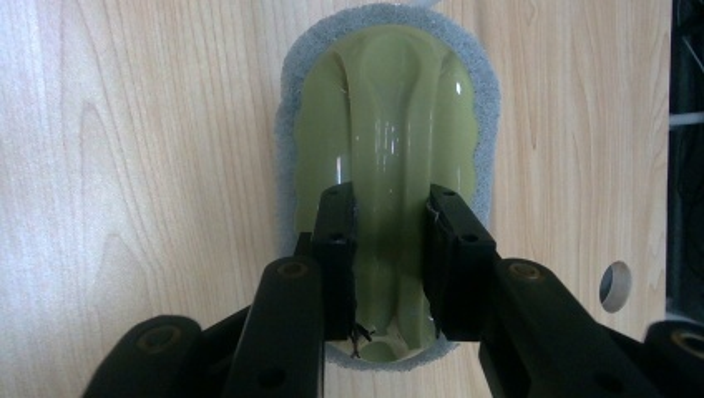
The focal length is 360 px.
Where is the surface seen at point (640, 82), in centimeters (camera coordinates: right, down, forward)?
(26.7, -10.9, 32.9)

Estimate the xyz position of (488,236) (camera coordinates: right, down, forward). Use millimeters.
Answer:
(30, 8, 78)

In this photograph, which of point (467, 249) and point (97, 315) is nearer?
point (467, 249)

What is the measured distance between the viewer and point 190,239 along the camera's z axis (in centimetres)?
18.1

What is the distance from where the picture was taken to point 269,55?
190mm

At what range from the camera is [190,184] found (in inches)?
7.05

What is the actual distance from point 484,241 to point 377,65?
0.05 m

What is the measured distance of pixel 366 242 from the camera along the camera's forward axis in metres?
0.10

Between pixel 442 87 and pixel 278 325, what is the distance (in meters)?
0.08

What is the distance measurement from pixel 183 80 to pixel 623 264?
40.8cm

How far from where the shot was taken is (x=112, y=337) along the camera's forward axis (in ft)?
0.56

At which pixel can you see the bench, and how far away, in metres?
(133, 166), 0.168 metres

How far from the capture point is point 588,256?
1.060 ft

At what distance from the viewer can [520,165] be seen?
0.28 metres

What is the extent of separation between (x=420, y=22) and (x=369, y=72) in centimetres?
3.3

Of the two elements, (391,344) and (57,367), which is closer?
(391,344)

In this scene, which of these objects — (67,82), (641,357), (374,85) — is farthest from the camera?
(67,82)

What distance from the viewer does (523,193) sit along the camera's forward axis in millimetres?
280
